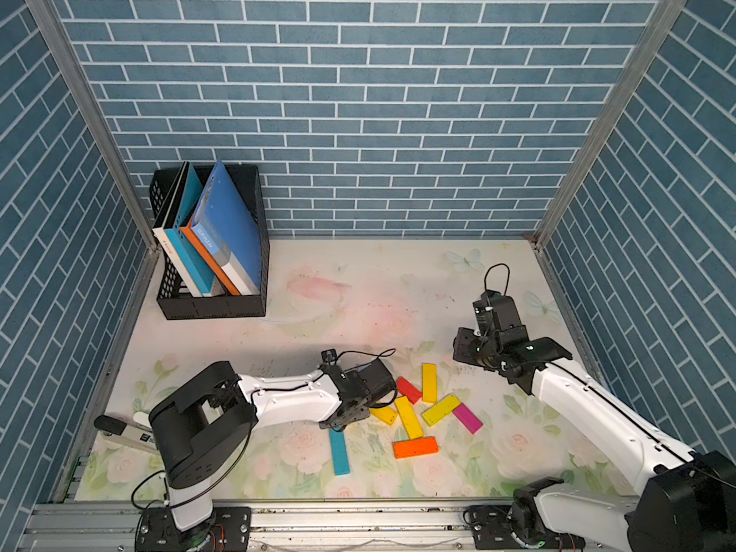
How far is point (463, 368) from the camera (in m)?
0.97
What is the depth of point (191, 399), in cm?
48.8
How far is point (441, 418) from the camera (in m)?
0.89
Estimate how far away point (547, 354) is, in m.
0.60
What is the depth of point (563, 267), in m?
1.18
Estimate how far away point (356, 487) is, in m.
0.80
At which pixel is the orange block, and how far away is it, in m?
(410, 448), 0.850 m
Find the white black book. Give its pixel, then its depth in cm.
(185, 276), 93.3 cm
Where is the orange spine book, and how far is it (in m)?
(219, 274), 0.944 m
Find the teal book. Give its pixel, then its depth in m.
(191, 261), 0.893 m
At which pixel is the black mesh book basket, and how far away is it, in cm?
(179, 301), 99.6 cm
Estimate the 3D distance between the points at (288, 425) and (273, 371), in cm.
13.2
